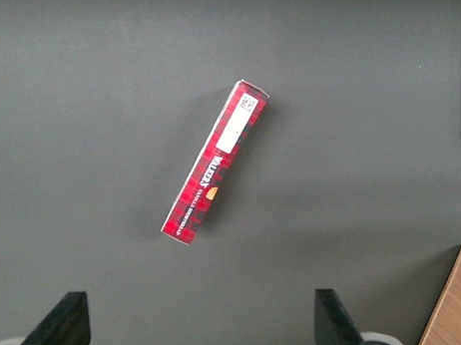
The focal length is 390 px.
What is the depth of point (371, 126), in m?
0.559
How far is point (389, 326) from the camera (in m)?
0.616
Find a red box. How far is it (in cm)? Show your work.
Position in the image: (216, 164)
Opposite edges: (173, 237), (255, 85)
Apparent size = √((255 - 173)² + (237 - 85)²) = 173 px
Physical size ≈ 22.1 cm
Depth = focal length · physical size / apparent size = 390 · 22.1 / 173 = 49.8 cm
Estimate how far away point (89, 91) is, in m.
0.545
